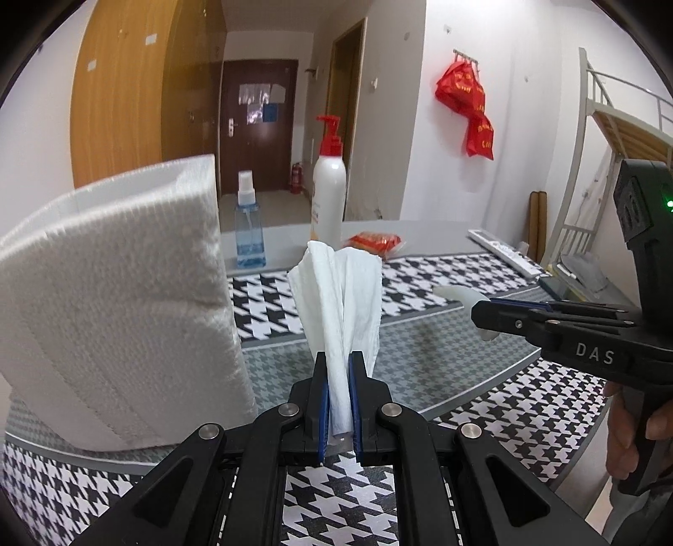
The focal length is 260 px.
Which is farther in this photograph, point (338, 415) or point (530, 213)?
point (530, 213)

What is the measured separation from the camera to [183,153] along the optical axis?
1274 mm

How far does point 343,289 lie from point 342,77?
9.249 ft

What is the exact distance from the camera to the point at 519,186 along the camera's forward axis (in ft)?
5.094

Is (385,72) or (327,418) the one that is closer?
(327,418)

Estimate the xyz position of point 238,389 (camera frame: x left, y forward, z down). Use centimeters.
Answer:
(5.5, 12.8, 5.4)

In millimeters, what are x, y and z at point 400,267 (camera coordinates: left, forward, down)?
(-91, 370, -35)

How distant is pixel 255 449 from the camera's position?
0.199 feet

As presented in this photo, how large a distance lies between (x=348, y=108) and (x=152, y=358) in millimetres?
2643

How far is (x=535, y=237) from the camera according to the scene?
179.7cm

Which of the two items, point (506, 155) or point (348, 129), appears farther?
point (348, 129)

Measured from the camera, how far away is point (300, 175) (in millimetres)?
3373

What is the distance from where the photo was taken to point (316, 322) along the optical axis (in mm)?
131

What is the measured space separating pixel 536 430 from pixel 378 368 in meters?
0.167

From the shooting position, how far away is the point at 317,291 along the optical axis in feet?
0.445

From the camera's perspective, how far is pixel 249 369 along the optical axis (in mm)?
205

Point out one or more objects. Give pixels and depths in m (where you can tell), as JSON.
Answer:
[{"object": "bunched white tissue", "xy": [338, 302], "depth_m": 0.132}, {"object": "houndstooth tablecloth", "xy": [483, 403], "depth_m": 0.188}, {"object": "tall white foam block", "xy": [113, 302]}]

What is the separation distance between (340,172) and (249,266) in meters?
0.171
